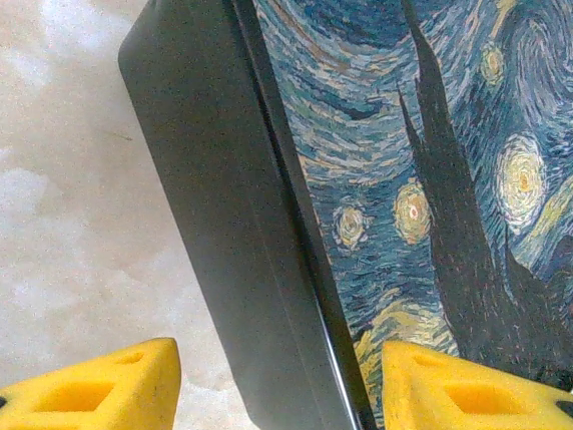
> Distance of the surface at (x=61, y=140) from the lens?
5.0 inches
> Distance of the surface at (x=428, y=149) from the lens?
4.0 inches
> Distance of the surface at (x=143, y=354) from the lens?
3.2 inches
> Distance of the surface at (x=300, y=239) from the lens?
3.2 inches
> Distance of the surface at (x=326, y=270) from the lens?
3.3 inches
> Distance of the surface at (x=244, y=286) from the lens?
4.6 inches
